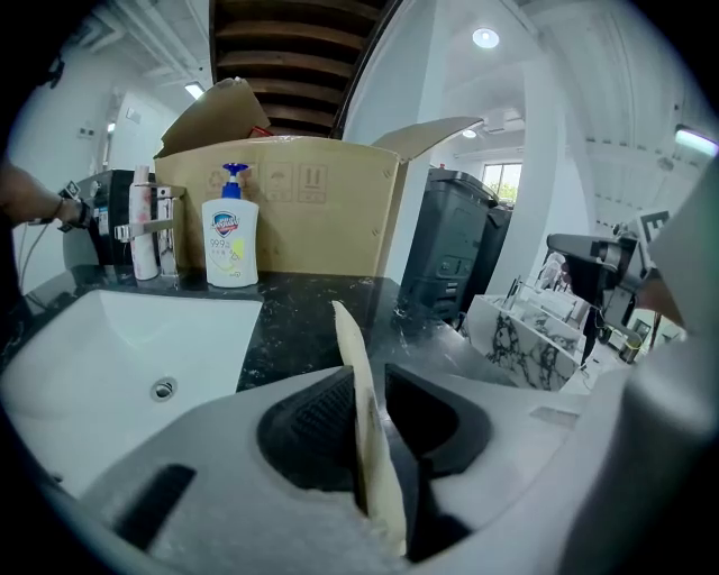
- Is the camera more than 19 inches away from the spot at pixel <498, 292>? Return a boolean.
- true
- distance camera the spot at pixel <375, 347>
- 7.7 inches
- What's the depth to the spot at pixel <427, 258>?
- 33.7 inches
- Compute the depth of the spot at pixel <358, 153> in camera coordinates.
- 10.3 inches
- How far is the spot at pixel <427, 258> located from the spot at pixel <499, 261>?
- 23.5 inches
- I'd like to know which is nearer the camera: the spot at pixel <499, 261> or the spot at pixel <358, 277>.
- the spot at pixel <358, 277>
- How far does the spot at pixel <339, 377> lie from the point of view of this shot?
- 3.6 inches
